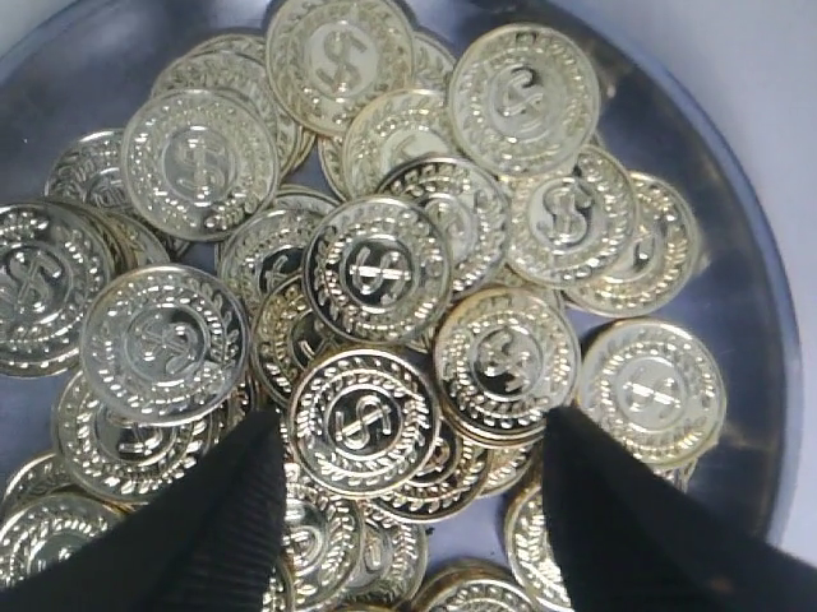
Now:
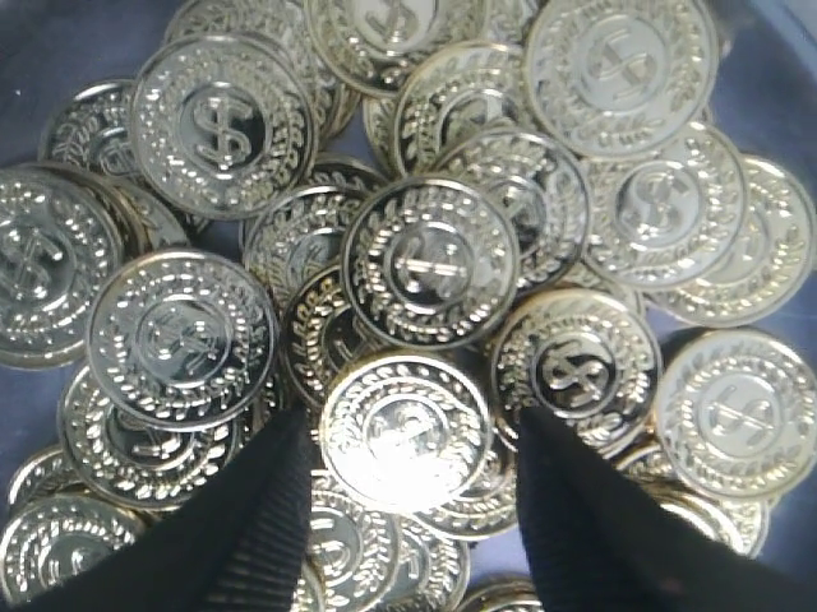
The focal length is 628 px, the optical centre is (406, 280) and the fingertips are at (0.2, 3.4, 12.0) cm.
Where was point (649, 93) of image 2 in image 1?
[547, 123]
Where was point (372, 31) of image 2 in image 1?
[322, 83]
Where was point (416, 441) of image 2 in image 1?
[372, 427]
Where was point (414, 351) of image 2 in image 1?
[368, 345]
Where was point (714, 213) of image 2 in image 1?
[611, 219]
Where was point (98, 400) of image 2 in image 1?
[89, 403]
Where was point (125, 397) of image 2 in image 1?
[114, 395]
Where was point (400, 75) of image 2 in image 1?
[347, 118]
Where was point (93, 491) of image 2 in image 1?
[82, 489]
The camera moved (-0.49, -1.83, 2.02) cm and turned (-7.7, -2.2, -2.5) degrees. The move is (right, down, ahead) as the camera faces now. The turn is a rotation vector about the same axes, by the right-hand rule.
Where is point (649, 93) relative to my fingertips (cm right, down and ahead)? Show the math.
Match in image 1: (547, 123)
Lens distortion: small
With the camera's turn undone = (547, 123) rotated by (7.7, 2.2, 2.5) degrees = (588, 35)
Shift in x = 588 − 649 = -61 px
Pixels from centre = 588 − 406 = 182 px
Depth = (focal length × move right − pixels from centre × move ahead) ÷ shift = (628 × (-0.49) − 182 × 2.02) ÷ (-61) = (-307.72 − 367.64) ÷ (-61) = -675.36 ÷ (-61) = 11.1 cm
Right of the camera = (x − centre x) × depth ÷ focal length = (649 − 406) × 11.1 ÷ 628 = 4.3 cm
Down from the camera = (y − centre y) × depth ÷ focal length = (93 − 280) × 11.1 ÷ 628 = -3.3 cm
From the fingertips = (right, down, depth) − fingertips = (4.3, -3.3, 11.1) − (0.2, 3.4, 12.0) = (4.1, -6.7, -0.9) cm
Between the fingers? no
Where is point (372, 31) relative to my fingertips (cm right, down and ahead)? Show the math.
Match in image 1: (322, 83)
Lens distortion: small
With the camera's turn undone = (322, 83) rotated by (7.7, 2.2, 2.5) degrees = (354, -16)
Shift in y = -16 − 31 = -47 px
Pixels from centre = -16 − 280 = -296 px
Depth = (focal length × move down − pixels from centre × move ahead) ÷ shift = (628 × (-1.83) − (-296) × 2.02) ÷ (-47) = (-1149.24 − (-597.92)) ÷ (-47) = -551.32 ÷ (-47) = 11.7 cm
Right of the camera = (x − centre x) × depth ÷ focal length = (372 − 406) × 11.7 ÷ 628 = -0.6 cm
Down from the camera = (y − centre y) × depth ÷ focal length = (31 − 280) × 11.7 ÷ 628 = -4.6 cm
From the fingertips = (right, down, depth) − fingertips = (-0.6, -4.6, 11.7) − (0.2, 3.4, 12.0) = (-0.8, -8.0, -0.3) cm
Between the fingers? no
